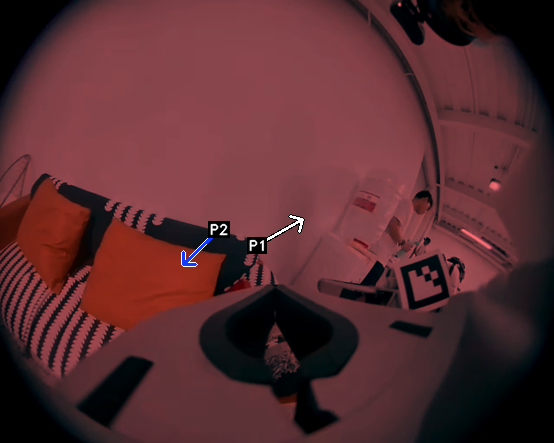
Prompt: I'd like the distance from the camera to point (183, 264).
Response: About 40.0 cm

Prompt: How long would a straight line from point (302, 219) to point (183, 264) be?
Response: About 61.3 cm

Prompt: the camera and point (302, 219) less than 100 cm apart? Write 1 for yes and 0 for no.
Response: 1

